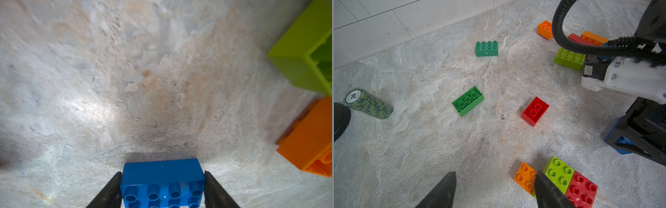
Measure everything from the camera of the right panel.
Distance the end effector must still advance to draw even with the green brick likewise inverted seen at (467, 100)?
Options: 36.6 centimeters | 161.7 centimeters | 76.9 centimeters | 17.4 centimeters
17.4 centimeters
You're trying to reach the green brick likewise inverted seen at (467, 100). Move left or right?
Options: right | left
left
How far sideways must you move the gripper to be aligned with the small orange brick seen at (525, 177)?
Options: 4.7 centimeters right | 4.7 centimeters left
4.7 centimeters right
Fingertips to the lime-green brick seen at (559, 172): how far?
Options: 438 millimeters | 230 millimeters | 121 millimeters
121 millimeters
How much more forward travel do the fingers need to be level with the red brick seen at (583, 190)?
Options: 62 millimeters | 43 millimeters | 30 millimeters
30 millimeters
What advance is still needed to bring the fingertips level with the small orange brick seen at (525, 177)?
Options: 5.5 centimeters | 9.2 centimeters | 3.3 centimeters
5.5 centimeters
